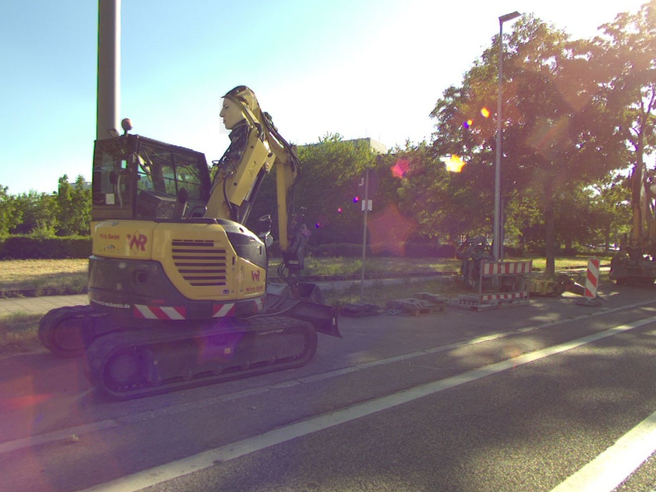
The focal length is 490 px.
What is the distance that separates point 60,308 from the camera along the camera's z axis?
600 cm

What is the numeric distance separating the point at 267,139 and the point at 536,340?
18.7ft

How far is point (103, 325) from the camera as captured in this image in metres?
6.05

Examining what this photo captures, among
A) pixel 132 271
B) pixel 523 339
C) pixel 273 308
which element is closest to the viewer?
pixel 132 271

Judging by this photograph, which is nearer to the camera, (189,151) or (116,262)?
(116,262)

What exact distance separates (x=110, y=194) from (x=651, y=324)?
1127 centimetres

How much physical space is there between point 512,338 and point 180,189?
6.30 m

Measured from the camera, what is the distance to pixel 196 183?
231 inches

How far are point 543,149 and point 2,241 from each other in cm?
1921

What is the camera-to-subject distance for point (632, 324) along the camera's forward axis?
11332 mm

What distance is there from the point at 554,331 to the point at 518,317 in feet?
4.07

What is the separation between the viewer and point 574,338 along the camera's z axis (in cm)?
952

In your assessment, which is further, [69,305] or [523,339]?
[523,339]

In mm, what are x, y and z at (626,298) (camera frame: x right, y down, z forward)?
(8954, 1546, 16098)

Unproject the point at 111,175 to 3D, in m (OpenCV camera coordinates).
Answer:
(-2.56, -0.80, 5.55)

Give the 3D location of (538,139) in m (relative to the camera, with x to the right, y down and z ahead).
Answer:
(7.12, -3.49, 17.80)

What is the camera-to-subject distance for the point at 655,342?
9.10 meters

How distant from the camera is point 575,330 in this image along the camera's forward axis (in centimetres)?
1015

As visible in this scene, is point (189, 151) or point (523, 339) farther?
point (523, 339)

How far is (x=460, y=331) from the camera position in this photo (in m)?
9.16

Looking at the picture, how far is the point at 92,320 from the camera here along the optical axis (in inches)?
239

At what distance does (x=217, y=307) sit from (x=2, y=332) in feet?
12.0

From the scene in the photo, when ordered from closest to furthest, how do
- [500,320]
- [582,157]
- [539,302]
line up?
[500,320]
[539,302]
[582,157]
